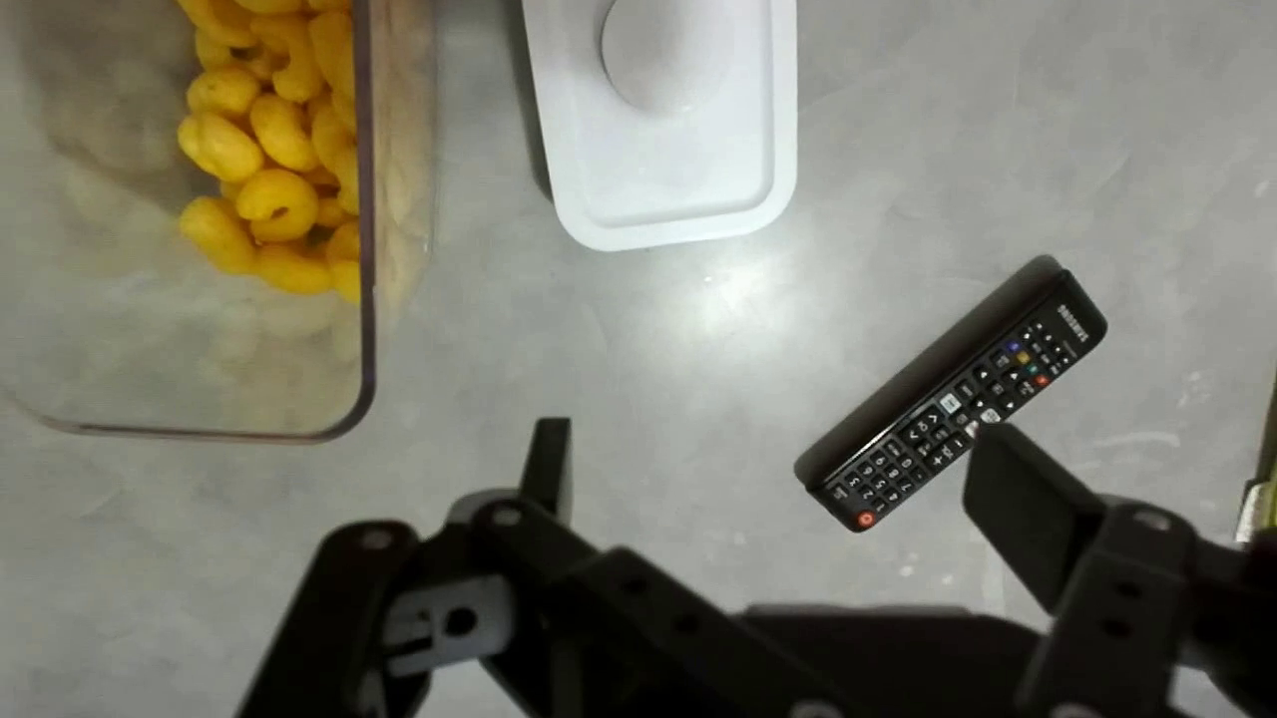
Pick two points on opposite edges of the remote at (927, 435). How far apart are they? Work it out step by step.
Actual size ~ 16.8 cm
Edge pixels: (834, 515), (1088, 298)
Size in pixels = sqrt((1088 - 834)**2 + (515 - 298)**2) = 334 px
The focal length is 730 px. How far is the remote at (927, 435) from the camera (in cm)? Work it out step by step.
Distance = focal length * actual size / size in pixels = 730 * 16.8 / 334 = 36.7 cm
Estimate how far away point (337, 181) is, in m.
0.305
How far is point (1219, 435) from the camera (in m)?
0.429
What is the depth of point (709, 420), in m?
0.394
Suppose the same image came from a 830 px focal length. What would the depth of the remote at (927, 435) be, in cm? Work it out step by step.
Distance = focal length * actual size / size in pixels = 830 * 16.8 / 334 = 41.7 cm
